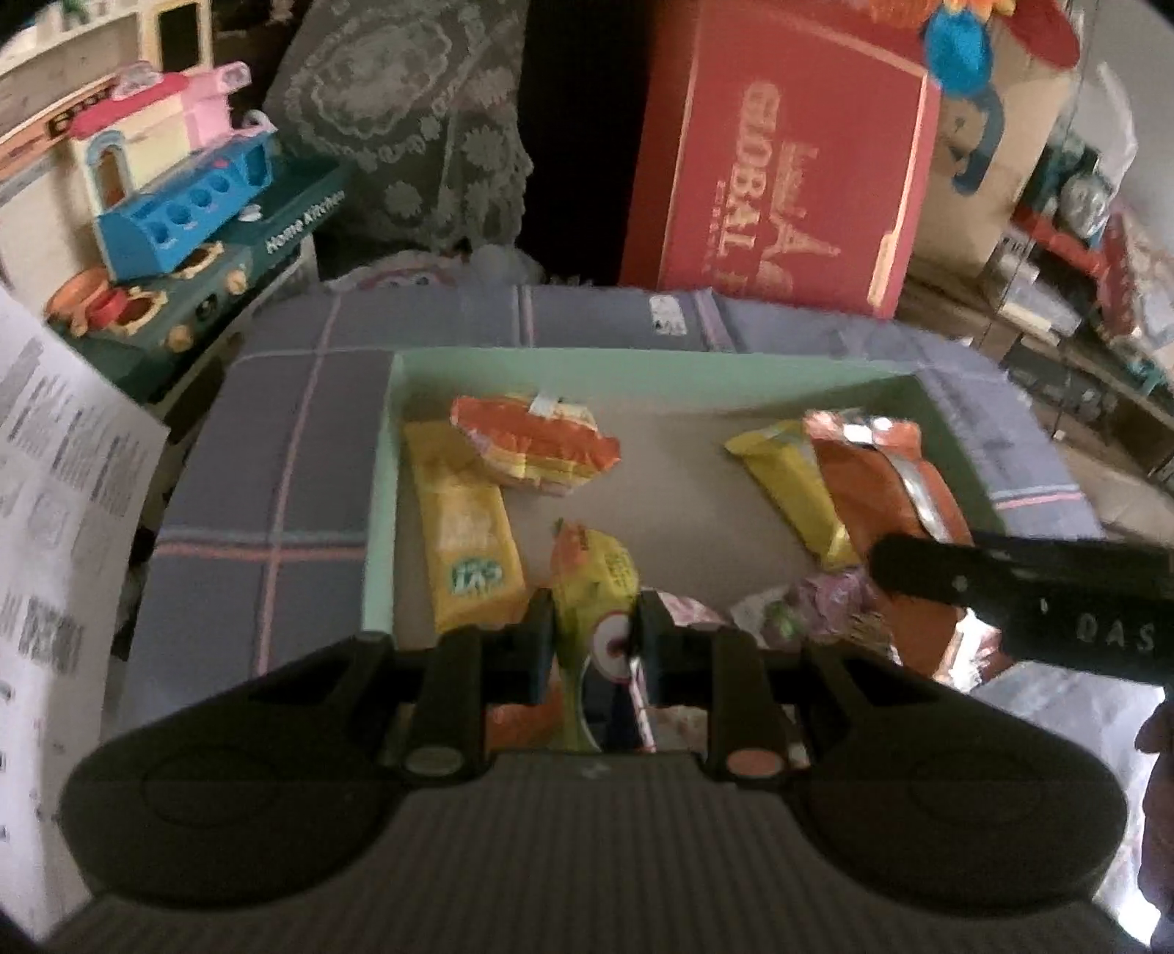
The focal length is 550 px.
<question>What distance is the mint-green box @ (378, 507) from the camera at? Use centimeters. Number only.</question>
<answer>24</answer>
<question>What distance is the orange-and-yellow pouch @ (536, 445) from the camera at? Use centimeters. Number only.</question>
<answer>26</answer>
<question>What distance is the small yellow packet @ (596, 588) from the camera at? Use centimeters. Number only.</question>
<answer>14</answer>
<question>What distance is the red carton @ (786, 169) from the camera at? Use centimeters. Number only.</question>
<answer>49</answer>
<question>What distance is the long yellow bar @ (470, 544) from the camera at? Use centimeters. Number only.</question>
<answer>28</answer>
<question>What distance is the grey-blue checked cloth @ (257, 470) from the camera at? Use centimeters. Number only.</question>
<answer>30</answer>
